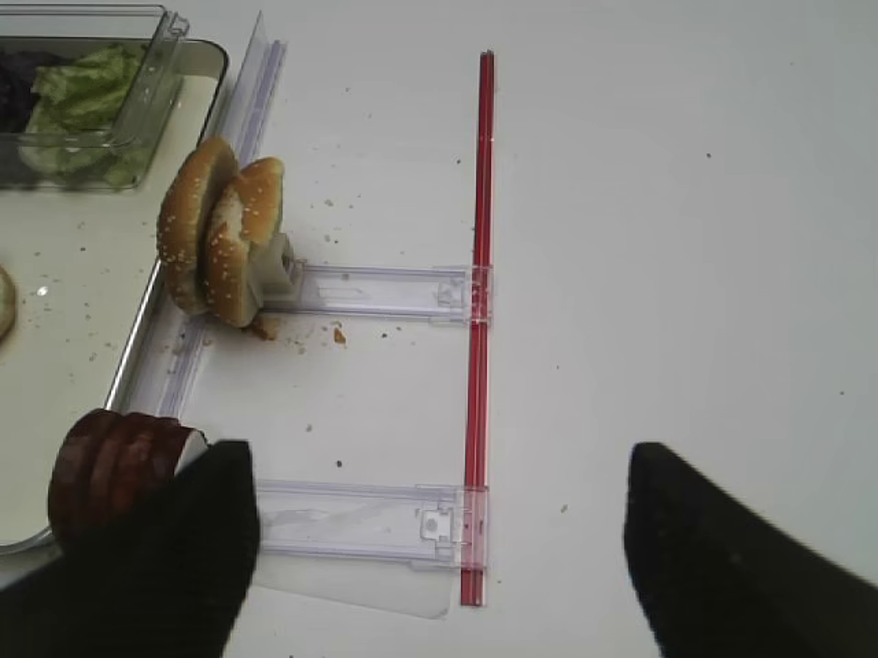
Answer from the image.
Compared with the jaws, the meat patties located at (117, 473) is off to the left.
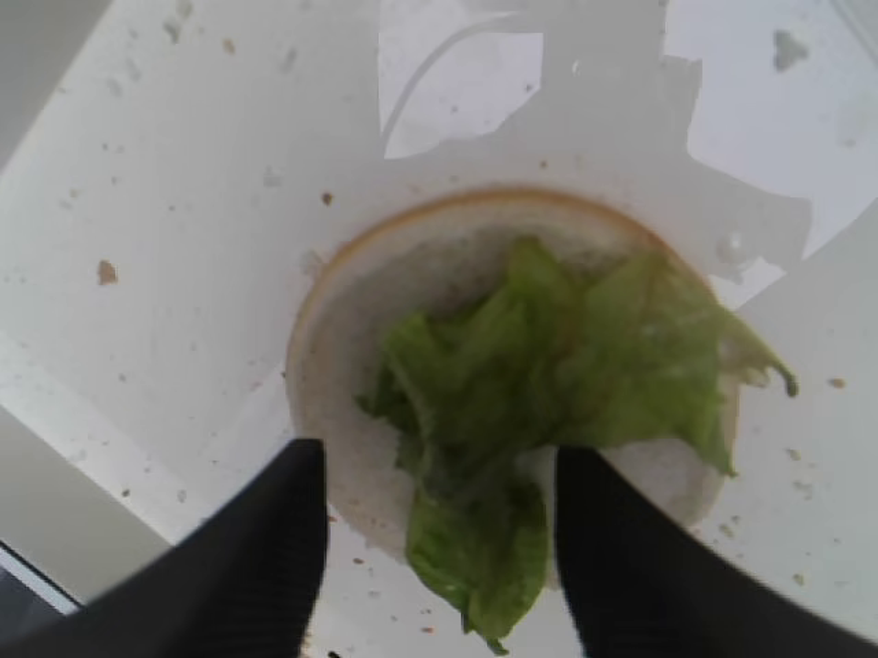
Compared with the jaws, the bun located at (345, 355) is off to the left.
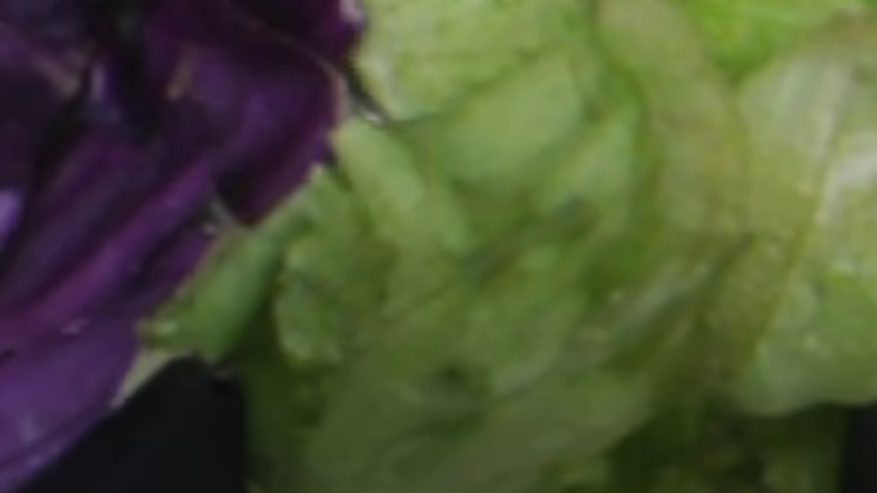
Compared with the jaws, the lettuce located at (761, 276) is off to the right.
